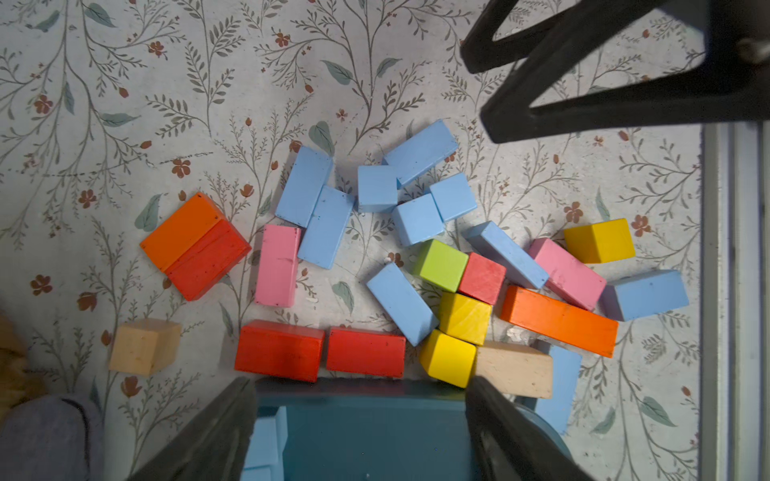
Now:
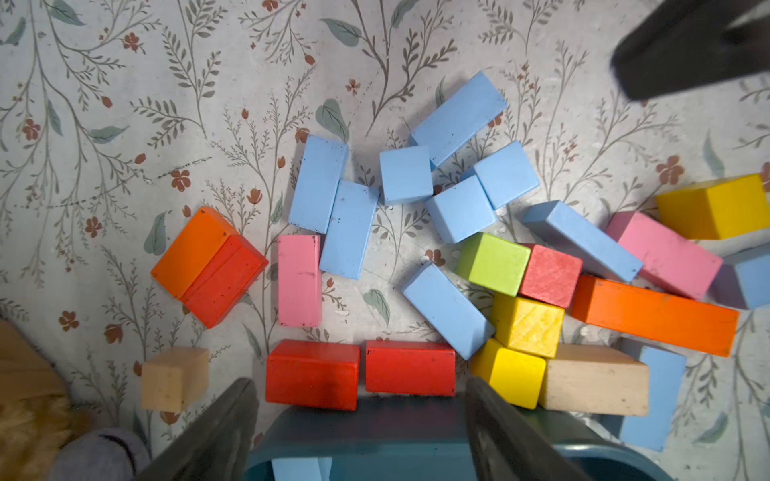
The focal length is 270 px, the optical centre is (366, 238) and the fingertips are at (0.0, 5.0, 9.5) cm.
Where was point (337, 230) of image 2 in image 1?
[316, 226]
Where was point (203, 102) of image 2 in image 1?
[213, 106]
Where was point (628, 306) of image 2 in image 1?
[541, 311]
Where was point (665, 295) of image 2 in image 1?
[568, 305]
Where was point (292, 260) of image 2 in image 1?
[274, 247]
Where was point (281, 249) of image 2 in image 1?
[266, 236]
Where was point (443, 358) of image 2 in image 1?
[395, 343]
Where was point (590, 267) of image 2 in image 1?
[514, 277]
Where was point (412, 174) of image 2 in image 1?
[381, 186]
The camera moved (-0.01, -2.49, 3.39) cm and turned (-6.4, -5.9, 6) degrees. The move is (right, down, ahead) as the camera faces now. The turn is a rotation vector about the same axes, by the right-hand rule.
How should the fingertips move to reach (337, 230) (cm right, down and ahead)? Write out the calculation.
Match in image 1: (316, 226)
Lens distortion: small
With the camera's turn undone = (316, 226) rotated by (6.4, 5.9, -6) degrees = (341, 200)
Disparity in y = 200 − 230 = -30 px
Pixels from centre = 200 − 238 = -38 px
Depth = (focal length × move down − pixels from centre × move ahead) ÷ disparity = (270 × (-2.49) − (-38) × 3.39) ÷ (-30) = (-672.3 − (-128.82)) ÷ (-30) = -543.48 ÷ (-30) = 18.1 cm
Right of the camera = (x − centre x) × depth ÷ focal length = (337 − 366) × 18.1 ÷ 270 = -1.9 cm
Down from the camera = (y − centre y) × depth ÷ focal length = (230 − 238) × 18.1 ÷ 270 = -0.5 cm
From the fingertips = (right, down, depth) − fingertips = (-1.9, -0.5, 18.1) − (0.0, 5.0, 9.5) = (-1.9, -5.5, 8.6) cm
Is that point where the fingertips would close? no
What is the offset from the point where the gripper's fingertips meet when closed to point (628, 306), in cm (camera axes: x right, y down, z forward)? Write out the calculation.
Match in image 1: (541, 311)
Lens distortion: small
With the camera's turn undone = (541, 311) rotated by (6.4, 5.9, -6) degrees = (585, 263)
Disparity in x = 585 − 628 = -43 px
Pixels from centre = 585 − 366 = 219 px
Depth = (focal length × move right − pixels from centre × move ahead) ÷ disparity = (270 × (-0.01) − 219 × 3.39) ÷ (-43) = (-2.7 − 742.41) ÷ (-43) = -745.11 ÷ (-43) = 17.3 cm
Right of the camera ≈ 16.9 cm
Down from the camera ≈ 4.1 cm
From the fingertips = (right, down, depth) − fingertips = (16.9, 4.1, 17.3) − (0.0, 5.0, 9.5) = (16.9, -0.9, 7.8) cm
Is that point where the fingertips would close? no
